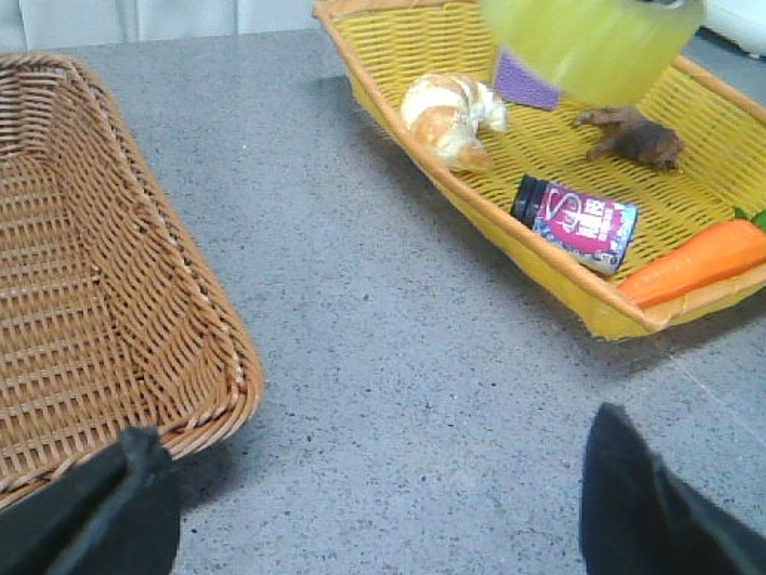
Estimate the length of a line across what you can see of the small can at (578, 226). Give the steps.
Real size ≈ 7.7 cm
Opposite edges: (511, 206), (629, 242)
Apparent size = √((629 − 511)² + (242 − 206)²) = 123 px
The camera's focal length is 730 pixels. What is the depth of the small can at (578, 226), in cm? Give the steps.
Distance = focal length × real size ÷ apparent size = 730 × 7.7 ÷ 123 = 45.7 cm
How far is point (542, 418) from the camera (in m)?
0.405
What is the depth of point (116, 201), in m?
0.410
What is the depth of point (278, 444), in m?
0.367
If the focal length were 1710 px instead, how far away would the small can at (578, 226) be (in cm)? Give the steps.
Distance = focal length × real size ÷ apparent size = 1710 × 7.7 ÷ 123 = 107.0 cm
